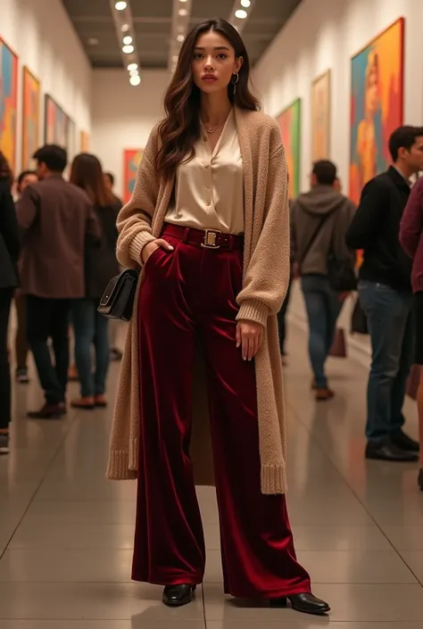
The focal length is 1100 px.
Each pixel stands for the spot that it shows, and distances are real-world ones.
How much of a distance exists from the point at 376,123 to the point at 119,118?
15.5 meters

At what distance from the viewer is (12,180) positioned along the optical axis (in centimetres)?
607

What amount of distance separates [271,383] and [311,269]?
4876 mm

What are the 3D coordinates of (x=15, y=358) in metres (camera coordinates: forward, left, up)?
(9.63, 1.71, -0.38)

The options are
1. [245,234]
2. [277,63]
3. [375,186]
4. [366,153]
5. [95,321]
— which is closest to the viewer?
[245,234]

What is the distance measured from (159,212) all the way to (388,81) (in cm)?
663

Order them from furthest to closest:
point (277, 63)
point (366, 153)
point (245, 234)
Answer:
point (277, 63)
point (366, 153)
point (245, 234)

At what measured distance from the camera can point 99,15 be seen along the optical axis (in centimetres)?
1798

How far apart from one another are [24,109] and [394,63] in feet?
15.2

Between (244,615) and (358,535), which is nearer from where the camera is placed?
(244,615)

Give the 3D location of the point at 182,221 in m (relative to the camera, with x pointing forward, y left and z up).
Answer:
(3.58, 0.09, 0.30)

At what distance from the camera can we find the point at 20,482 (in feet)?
18.3

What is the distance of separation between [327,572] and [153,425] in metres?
0.96

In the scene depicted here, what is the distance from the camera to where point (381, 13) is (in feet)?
34.0

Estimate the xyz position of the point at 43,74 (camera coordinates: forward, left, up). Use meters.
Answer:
(14.62, 2.23, 3.18)

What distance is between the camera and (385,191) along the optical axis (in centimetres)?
597

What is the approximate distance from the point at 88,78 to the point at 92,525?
65.9ft

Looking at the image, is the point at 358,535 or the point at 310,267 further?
the point at 310,267

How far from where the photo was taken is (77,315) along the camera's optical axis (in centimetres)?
790

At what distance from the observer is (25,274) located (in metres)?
7.32

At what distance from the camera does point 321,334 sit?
8.61m

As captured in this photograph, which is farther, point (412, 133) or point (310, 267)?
point (310, 267)

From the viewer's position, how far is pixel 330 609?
11.9ft
